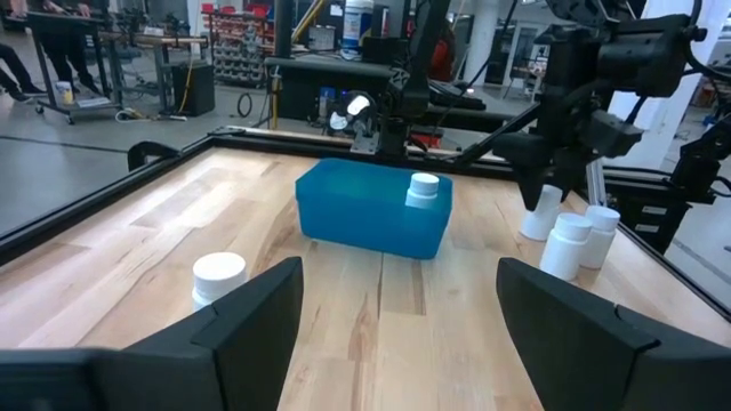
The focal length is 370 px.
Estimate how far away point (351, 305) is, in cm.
37.6
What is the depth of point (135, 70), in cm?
358.2
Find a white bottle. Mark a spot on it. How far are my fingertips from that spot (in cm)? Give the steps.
Where the fingertips would meet: pixel (403, 273), depth ~ 11.0 cm
White bottle: pixel (569, 233), depth ~ 42.1 cm
Forward = object depth - fingertip depth = 42.1 - 11.0 = 31.1 cm
Right of the fingertips ~ 22.0 cm
Down from the fingertips ~ 0.9 cm
Total distance = sqrt(forward**2 + right**2 + down**2) = sqrt(31.1**2 + 22.0**2 + 0.9**2) = 38.1 cm
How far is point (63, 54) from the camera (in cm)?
321.2
